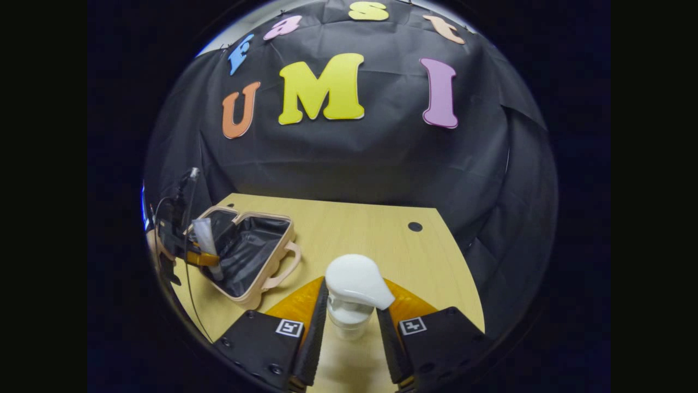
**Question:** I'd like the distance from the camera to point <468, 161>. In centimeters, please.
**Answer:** Approximately 59.9 cm

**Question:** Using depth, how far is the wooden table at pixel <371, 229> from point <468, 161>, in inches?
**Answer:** Approximately 20.9 in

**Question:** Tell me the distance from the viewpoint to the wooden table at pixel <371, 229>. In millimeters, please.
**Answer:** Approximately 588 mm

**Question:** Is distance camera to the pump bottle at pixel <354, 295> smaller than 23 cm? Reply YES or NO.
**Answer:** YES

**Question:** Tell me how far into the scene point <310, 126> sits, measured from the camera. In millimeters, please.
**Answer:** Approximately 618 mm

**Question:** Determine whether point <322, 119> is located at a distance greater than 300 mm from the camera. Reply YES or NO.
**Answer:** YES

